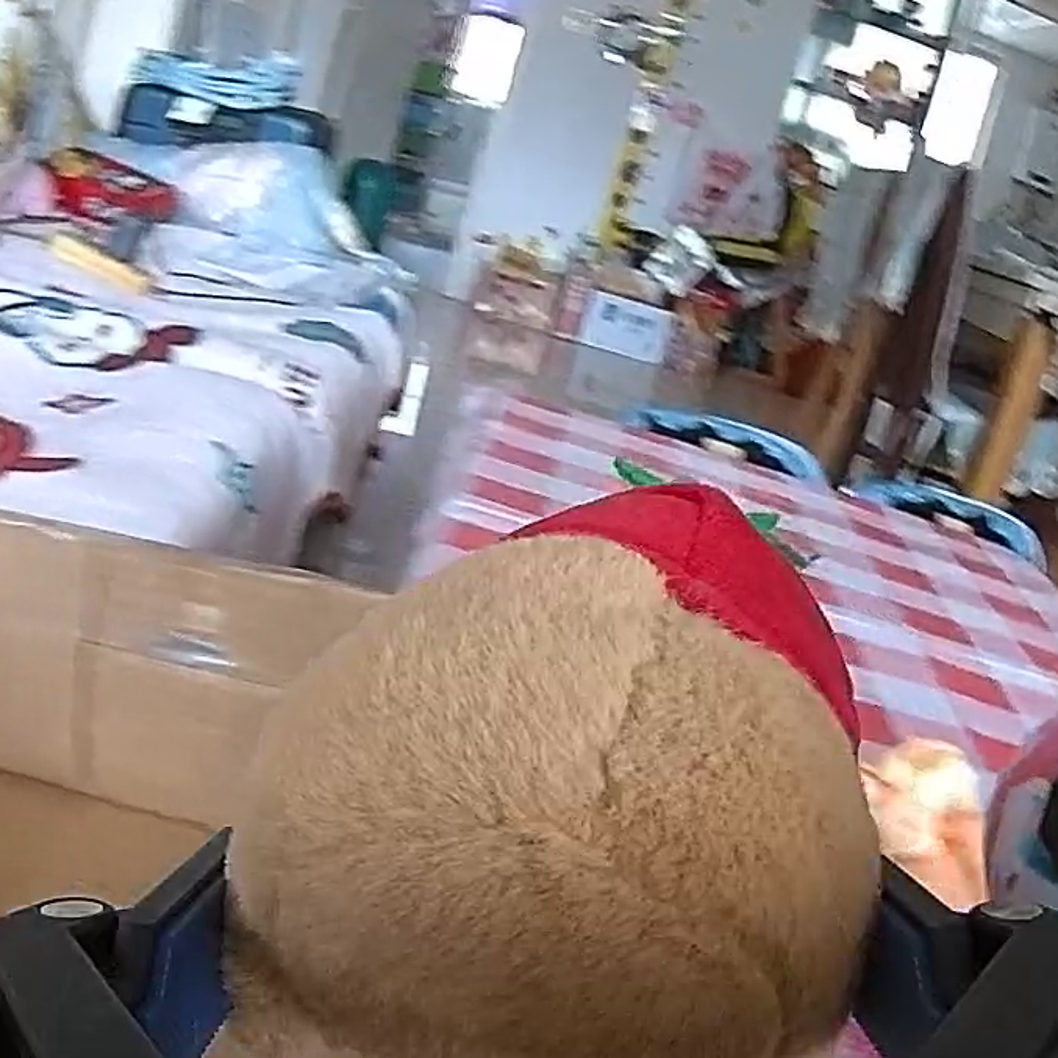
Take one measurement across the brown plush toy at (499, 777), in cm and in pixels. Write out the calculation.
Actual span ≈ 6.5 cm
Edges: (279, 709), (874, 894)
Span in the image = √((874 − 279)² + (894 − 709)²) = 623 px
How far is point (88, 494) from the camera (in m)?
0.779
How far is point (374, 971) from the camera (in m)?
0.104
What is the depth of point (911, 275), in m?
2.174
